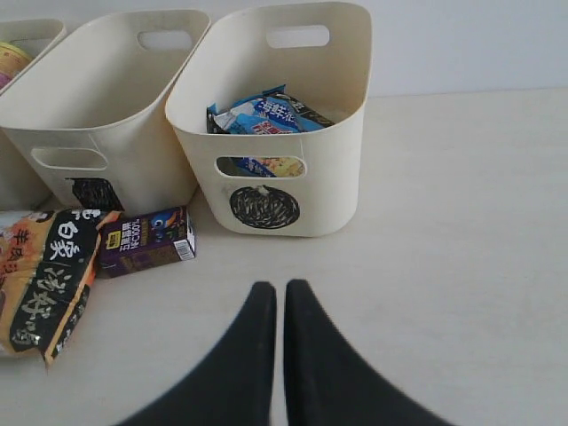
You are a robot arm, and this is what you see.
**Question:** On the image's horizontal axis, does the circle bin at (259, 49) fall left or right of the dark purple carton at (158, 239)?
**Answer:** right

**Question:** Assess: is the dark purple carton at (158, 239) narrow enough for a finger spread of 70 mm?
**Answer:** yep

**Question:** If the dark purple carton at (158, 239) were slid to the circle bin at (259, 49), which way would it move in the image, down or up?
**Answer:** up

